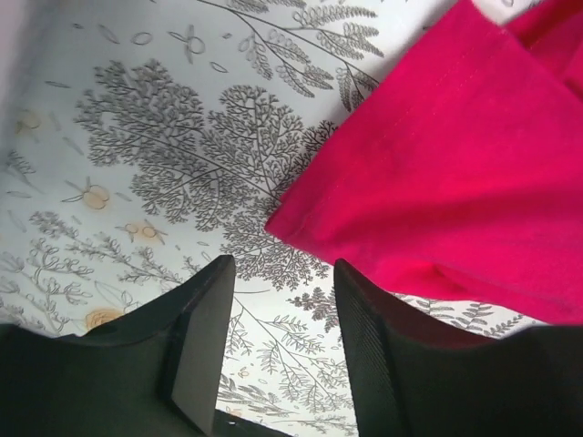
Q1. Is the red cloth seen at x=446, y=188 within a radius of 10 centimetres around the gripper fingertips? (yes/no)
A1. yes

